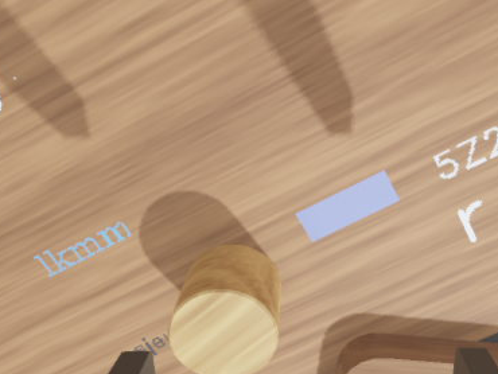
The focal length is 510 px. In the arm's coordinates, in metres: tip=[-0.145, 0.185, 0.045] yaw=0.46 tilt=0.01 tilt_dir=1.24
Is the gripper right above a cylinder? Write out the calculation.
Cylinder: at (226, 314)
Where the gripper would land: (303, 244)
Gap right in the image ≈ -0.024 m
Gap up in the image ≈ -0.007 m
Image right, in the arm's axes = (cos(yaw), sin(yaw)) = (cos(0.46), sin(0.46)) = (0.896, 0.444)
Image up, in the arm's axes = (-sin(yaw), cos(yaw)) = (-0.444, 0.896)
Move = gap right * image right + gap up * image up = -0.024 * (0.896, 0.444) + (-0.007) * (-0.444, 0.896) = (-0.018, -0.017) m
New position = tip + move = (-0.145, 0.185) + (-0.018, -0.017) = (-0.163, 0.168) m
Distance to move = sqrt((-0.018)^2 + (-0.017)^2) = 0.025 m
Lined up (within 0.02 m)? 0.025 >= 0.02, so no
